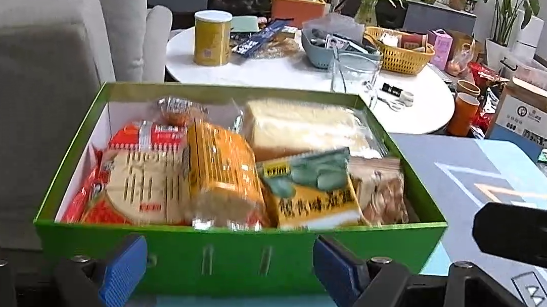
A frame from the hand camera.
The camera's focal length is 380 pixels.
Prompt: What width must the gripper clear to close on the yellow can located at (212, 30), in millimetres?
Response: 76 millimetres

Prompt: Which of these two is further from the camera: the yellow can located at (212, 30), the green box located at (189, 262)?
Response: The yellow can.

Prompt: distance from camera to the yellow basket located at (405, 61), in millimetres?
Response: 877 millimetres, roughly.

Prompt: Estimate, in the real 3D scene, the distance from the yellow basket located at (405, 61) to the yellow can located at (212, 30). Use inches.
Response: Best guess: 19.6 inches.

